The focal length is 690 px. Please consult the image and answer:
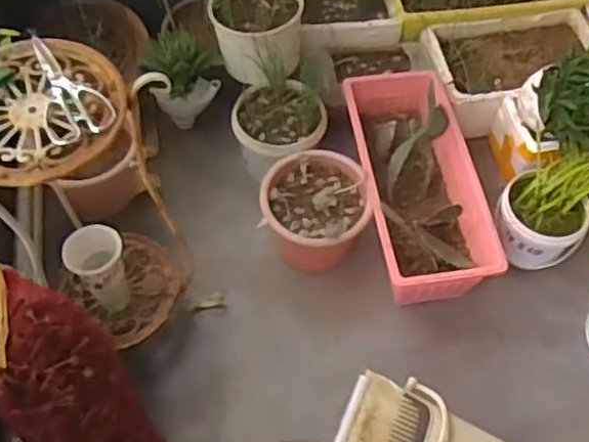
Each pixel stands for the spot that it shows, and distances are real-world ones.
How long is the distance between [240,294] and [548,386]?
59.6 cm

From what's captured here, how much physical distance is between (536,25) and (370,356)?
2.827 feet

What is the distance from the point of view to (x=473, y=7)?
152.7cm

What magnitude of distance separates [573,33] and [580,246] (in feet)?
1.736

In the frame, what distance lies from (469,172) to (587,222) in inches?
9.69

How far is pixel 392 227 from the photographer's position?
1.308 m

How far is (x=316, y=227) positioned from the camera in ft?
4.228

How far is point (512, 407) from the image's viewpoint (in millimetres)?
1201

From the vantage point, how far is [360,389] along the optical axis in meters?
1.075

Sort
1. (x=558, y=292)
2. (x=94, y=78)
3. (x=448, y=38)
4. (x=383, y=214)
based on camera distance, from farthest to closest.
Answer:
(x=448, y=38)
(x=558, y=292)
(x=383, y=214)
(x=94, y=78)

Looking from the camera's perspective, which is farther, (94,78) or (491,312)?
(491,312)

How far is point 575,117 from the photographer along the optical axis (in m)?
1.268

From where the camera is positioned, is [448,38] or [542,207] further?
[448,38]

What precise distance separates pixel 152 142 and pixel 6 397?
27.54 inches

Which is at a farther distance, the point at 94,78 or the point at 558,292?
the point at 558,292

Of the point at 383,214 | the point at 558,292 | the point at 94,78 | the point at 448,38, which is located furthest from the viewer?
the point at 448,38

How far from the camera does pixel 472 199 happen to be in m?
1.294

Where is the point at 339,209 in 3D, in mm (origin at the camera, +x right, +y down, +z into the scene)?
(87, -23, 1324)

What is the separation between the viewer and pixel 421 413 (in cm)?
100.8

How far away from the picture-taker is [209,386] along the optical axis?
123.2 centimetres

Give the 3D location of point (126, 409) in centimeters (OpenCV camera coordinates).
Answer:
(-26.7, 30.0, 112.0)

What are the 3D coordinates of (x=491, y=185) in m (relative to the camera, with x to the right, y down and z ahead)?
(0.415, -0.075, 1.446)

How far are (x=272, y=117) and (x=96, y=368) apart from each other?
0.623 metres
